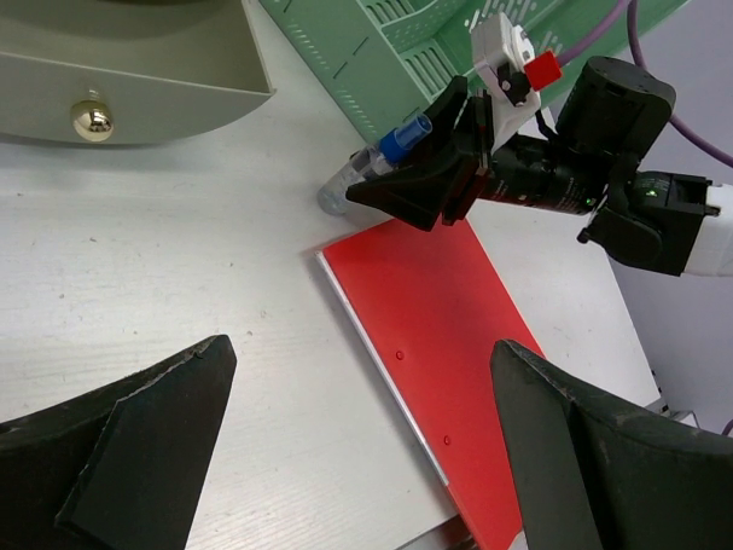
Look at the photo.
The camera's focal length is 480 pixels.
Query: If the brass knob at 92,121 is to end up where the red folder at 430,307 is now, must it go right or left in the camera view?
Result: Right
Query: If you numbered the red folder at 430,307 and the brass knob at 92,121 from right to left, which would get number 1: the red folder at 430,307 or the brass knob at 92,121?
Result: The red folder
Query: After applying np.flipud to the image, which would appear higher, the red folder at 430,307 or the brass knob at 92,121?
Result: The red folder
